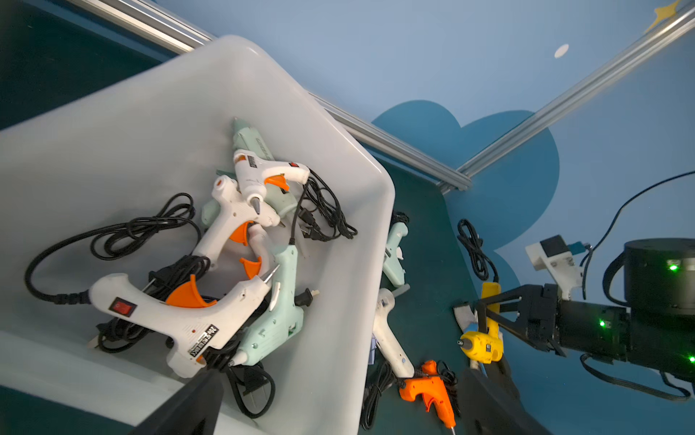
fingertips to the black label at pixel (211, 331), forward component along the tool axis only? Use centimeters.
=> 9.7 centimeters.
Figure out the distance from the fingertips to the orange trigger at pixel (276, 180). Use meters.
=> 0.278 meters.
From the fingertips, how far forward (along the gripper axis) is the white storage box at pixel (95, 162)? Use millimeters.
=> 141 millimeters.
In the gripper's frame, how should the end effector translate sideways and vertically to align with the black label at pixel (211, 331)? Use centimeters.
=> Left: 11.9 centimeters, then down: 8.4 centimeters.
